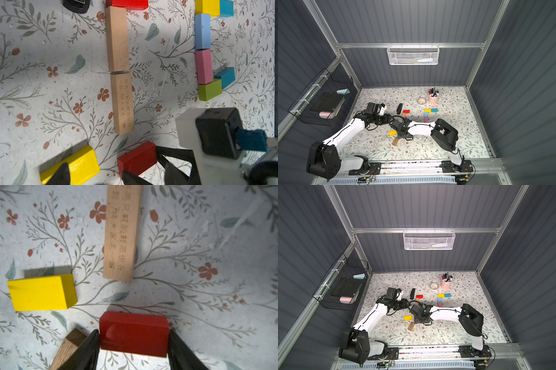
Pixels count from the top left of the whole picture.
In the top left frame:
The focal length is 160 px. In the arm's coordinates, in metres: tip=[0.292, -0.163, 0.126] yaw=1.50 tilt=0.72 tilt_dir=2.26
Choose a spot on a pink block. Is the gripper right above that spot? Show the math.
Pink block: pixel (203, 65)
Spot straight below the gripper: (65, 127)
Gap right in the image ≈ 0.249 m
Gap up in the image ≈ 0.075 m
Image right, in the arm's axes = (cos(yaw), sin(yaw)) = (cos(1.50), sin(1.50)) = (0.071, 0.997)
Image up, in the arm's axes = (-sin(yaw), cos(yaw)) = (-0.997, 0.071)
Move = gap right × image right + gap up × image up = 0.249 × (0.071, 0.997) + 0.075 × (-0.997, 0.071) = (-0.057, 0.254) m
New position = tip + move = (0.292, -0.163) + (-0.057, 0.254) = (0.235, 0.091) m
Distance to move = √((-0.057)² + 0.254²) = 0.260 m
Lined up (within 0.02 m)? 0.260 ≥ 0.02, so no
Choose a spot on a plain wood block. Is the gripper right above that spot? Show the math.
Plain wood block: pixel (117, 39)
Spot straight below the gripper: (65, 127)
Gap right in the image ≈ 0.059 m
Gap up in the image ≈ 0.098 m
Image right, in the arm's axes = (cos(yaw), sin(yaw)) = (cos(1.50), sin(1.50)) = (0.071, 0.997)
Image up, in the arm's axes = (-sin(yaw), cos(yaw)) = (-0.997, 0.071)
Move = gap right × image right + gap up × image up = 0.059 × (0.071, 0.997) + 0.098 × (-0.997, 0.071) = (-0.094, 0.066) m
New position = tip + move = (0.292, -0.163) + (-0.094, 0.066) = (0.198, -0.097) m
Distance to move = √((-0.094)² + 0.066²) = 0.115 m
Lined up (within 0.02 m)? 0.115 ≥ 0.02, so no
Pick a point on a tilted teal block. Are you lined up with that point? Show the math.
Tilted teal block: pixel (225, 77)
Spot straight below the gripper: (65, 127)
Gap right in the image ≈ 0.333 m
Gap up in the image ≈ 0.056 m
Image right, in the arm's axes = (cos(yaw), sin(yaw)) = (cos(1.50), sin(1.50)) = (0.071, 0.997)
Image up, in the arm's axes = (-sin(yaw), cos(yaw)) = (-0.997, 0.071)
Move = gap right × image right + gap up × image up = 0.333 × (0.071, 0.997) + 0.056 × (-0.997, 0.071) = (-0.032, 0.336) m
New position = tip + move = (0.292, -0.163) + (-0.032, 0.336) = (0.260, 0.173) m
Distance to move = √((-0.032)² + 0.336²) = 0.338 m
Lined up (within 0.02 m)? 0.338 ≥ 0.02, so no
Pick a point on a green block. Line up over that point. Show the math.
Green block: pixel (210, 89)
Spot straight below the gripper: (65, 127)
Gap right in the image ≈ 0.273 m
Gap up in the image ≈ 0.032 m
Image right, in the arm's axes = (cos(yaw), sin(yaw)) = (cos(1.50), sin(1.50)) = (0.071, 0.997)
Image up, in the arm's axes = (-sin(yaw), cos(yaw)) = (-0.997, 0.071)
Move = gap right × image right + gap up × image up = 0.273 × (0.071, 0.997) + 0.032 × (-0.997, 0.071) = (-0.013, 0.274) m
New position = tip + move = (0.292, -0.163) + (-0.013, 0.274) = (0.279, 0.111) m
Distance to move = √((-0.013)² + 0.274²) = 0.274 m
Lined up before the move (within 0.02 m)? 0.274 ≥ 0.02, so no
